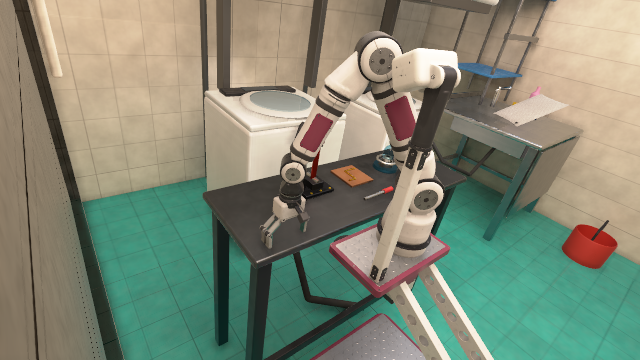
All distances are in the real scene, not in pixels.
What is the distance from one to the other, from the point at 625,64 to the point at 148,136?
142.27 inches

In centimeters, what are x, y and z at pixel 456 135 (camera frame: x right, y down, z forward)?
(153.4, -50.0, 362.1)

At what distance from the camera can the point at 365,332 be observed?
1.45m

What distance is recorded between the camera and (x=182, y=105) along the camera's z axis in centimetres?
238.4

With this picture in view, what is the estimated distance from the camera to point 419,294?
6.588ft

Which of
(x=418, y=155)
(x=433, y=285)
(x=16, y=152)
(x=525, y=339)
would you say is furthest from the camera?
(x=525, y=339)

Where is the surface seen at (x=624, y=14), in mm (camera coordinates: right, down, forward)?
(2266, -1231, 2397)

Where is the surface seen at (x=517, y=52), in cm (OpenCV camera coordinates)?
(183.1, -118.2, 298.7)

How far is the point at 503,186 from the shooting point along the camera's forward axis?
3339mm

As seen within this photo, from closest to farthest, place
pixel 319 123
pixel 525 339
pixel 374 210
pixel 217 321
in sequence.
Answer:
pixel 319 123 → pixel 374 210 → pixel 217 321 → pixel 525 339

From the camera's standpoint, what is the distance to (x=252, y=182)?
4.091 ft

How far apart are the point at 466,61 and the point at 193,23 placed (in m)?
2.67

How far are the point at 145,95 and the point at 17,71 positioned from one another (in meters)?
1.42

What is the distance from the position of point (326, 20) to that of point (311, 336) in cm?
248.9

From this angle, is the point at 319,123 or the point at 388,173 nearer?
the point at 319,123

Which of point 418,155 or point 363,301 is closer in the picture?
point 418,155

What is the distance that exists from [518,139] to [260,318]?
6.897 feet

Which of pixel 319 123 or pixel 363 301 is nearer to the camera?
pixel 319 123

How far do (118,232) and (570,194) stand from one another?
3652 mm

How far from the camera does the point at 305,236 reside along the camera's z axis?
3.349 ft

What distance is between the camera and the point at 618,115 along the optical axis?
2539mm

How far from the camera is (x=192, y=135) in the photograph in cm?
254.4

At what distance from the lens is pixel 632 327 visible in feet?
6.68
